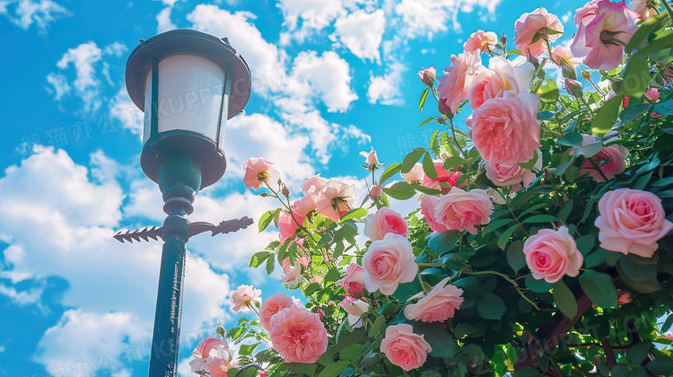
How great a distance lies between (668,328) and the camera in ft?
3.34

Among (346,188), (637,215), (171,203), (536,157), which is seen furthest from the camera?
(171,203)

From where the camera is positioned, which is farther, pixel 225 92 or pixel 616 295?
pixel 225 92

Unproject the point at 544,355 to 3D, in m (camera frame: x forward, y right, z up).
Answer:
(0.91, 0.43, -0.35)

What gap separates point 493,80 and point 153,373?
1.73 m

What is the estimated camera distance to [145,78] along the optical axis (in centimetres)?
268

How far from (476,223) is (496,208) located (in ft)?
0.38

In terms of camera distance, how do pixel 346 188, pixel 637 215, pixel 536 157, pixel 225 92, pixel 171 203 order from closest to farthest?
pixel 637 215 → pixel 536 157 → pixel 346 188 → pixel 171 203 → pixel 225 92

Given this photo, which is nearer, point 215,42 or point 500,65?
point 500,65

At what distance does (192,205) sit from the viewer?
228 cm

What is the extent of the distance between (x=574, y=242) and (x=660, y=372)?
1.48 ft

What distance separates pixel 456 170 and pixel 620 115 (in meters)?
0.36

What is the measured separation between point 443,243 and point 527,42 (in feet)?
1.86

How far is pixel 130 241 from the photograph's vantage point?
240 cm

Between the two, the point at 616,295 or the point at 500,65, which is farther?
the point at 500,65

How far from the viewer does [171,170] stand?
2259 mm

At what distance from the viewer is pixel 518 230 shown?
0.84 meters

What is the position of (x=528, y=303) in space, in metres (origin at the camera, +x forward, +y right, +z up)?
(0.83, 0.36, -0.22)

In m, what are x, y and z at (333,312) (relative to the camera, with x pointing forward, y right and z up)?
(1.40, -0.01, -0.40)

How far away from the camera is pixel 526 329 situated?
0.91 m

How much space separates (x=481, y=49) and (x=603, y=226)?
850 millimetres

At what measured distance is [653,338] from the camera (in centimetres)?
128

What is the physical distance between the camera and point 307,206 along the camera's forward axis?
1.27 metres
